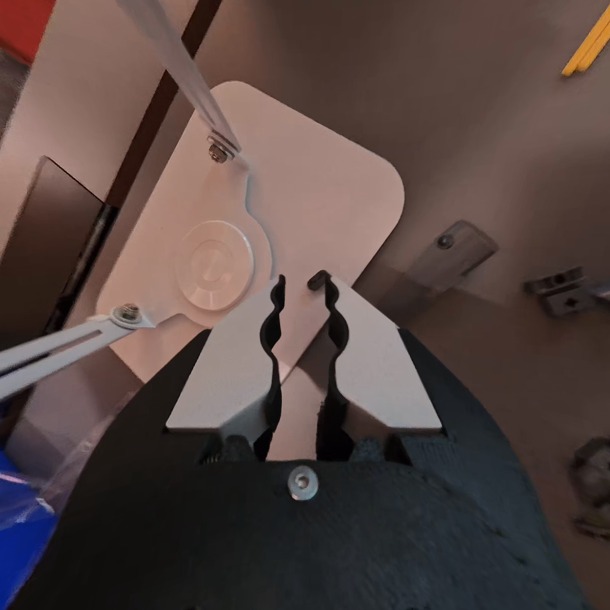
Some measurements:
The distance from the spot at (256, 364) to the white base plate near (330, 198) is 12 centimeters.
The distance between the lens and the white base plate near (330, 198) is 16 centimeters.
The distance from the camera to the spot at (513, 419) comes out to 13 centimeters.
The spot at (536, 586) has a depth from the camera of 4 centimeters.
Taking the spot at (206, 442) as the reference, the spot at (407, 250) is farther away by 9 centimeters.
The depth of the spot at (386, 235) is 15 centimeters.
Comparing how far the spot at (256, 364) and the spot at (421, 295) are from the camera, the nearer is the spot at (256, 364).
